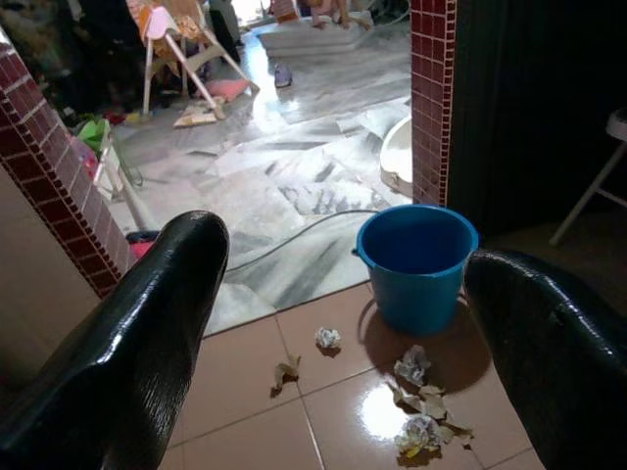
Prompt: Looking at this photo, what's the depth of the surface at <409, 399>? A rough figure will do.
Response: About 90 cm.

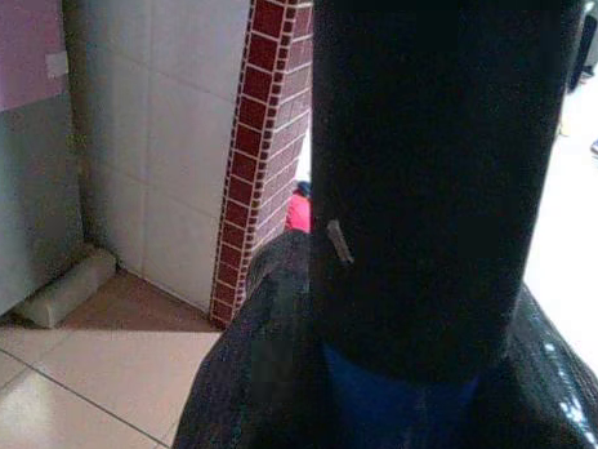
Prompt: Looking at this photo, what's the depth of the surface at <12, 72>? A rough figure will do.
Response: About 79 cm.

